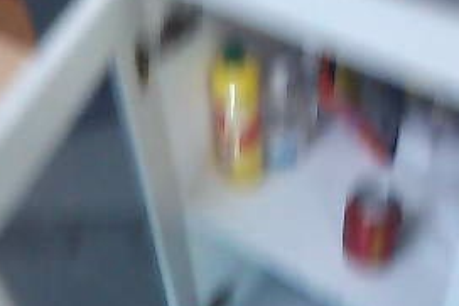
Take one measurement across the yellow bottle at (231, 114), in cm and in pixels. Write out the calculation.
Physical span: about 6.0 cm
Opposite edges: (214, 115), (261, 113)
Apparent span = sqrt((261 - 214)^2 + (115 - 113)^2) = 47 px
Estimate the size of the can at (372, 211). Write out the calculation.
Physical span: about 9.7 cm
Opposite edges: (372, 183), (372, 264)
Apparent span = 264 - 183 = 81 px
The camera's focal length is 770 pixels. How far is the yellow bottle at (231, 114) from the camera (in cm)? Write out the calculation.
Distance = focal length * physical span / apparent span = 770 * 6.0 / 47 = 98.3 cm
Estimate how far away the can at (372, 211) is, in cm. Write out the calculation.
Distance = focal length * physical span / apparent span = 770 * 9.7 / 81 = 92.2 cm
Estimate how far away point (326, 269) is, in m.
0.936
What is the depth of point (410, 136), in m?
1.070
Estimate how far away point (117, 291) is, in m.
0.926
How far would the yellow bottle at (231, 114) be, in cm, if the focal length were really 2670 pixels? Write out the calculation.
Distance = focal length * physical span / apparent span = 2670 * 6.0 / 47 = 340.9 cm
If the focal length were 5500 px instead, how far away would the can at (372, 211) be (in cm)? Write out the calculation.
Distance = focal length * physical span / apparent span = 5500 * 9.7 / 81 = 658.6 cm
